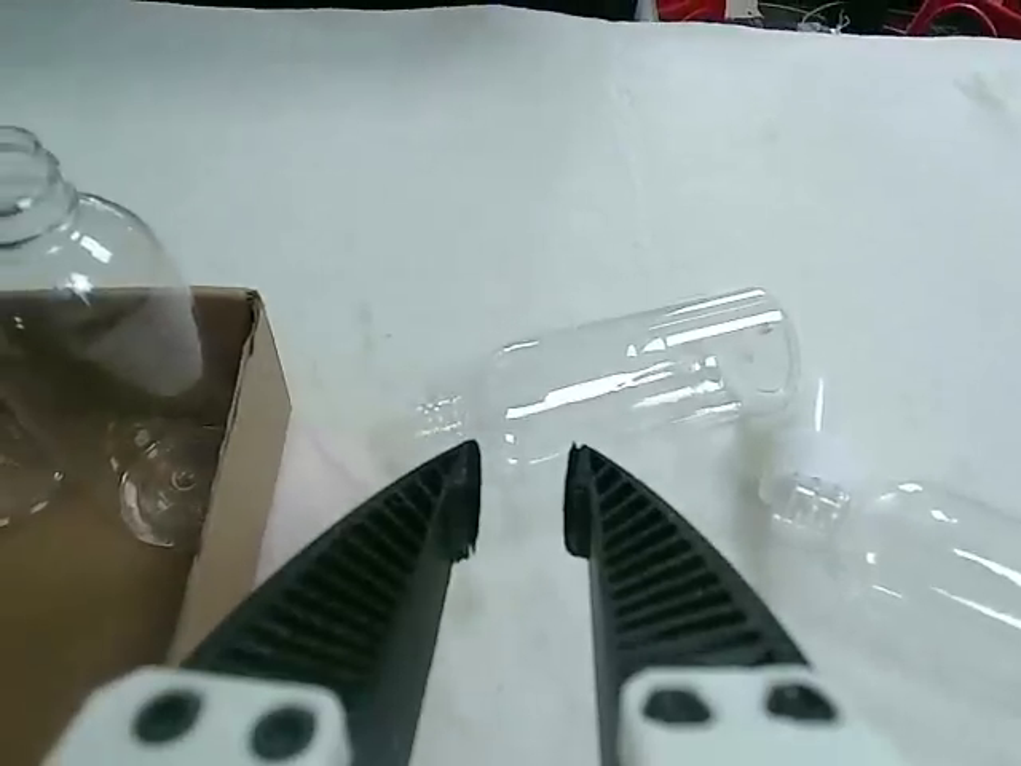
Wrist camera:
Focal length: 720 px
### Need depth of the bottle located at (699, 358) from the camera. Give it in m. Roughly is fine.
0.25 metres

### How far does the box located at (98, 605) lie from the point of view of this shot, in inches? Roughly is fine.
7 inches

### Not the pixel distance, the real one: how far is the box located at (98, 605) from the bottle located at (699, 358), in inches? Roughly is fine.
8 inches

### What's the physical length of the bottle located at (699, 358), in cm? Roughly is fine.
14 centimetres

